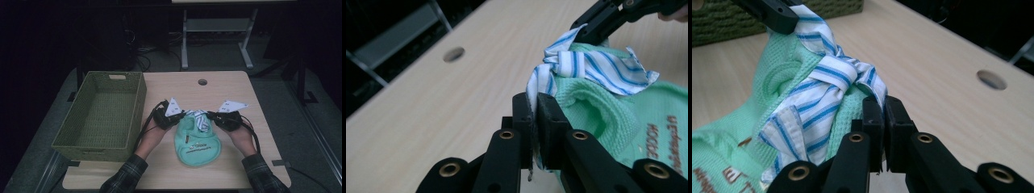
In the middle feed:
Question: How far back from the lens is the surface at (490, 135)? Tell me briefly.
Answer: Depth: 230 mm.

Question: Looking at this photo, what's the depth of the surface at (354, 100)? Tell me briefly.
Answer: Roughly 1120 mm.

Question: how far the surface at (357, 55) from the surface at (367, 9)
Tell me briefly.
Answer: Straight line: 328 mm.

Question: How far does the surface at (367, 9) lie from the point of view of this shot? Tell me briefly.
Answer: 1218 mm.

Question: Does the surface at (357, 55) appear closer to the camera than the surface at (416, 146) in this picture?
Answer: no

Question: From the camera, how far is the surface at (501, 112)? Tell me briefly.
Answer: The surface at (501, 112) sits about 249 mm away.

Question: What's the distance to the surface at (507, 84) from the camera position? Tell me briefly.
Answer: Around 281 mm.

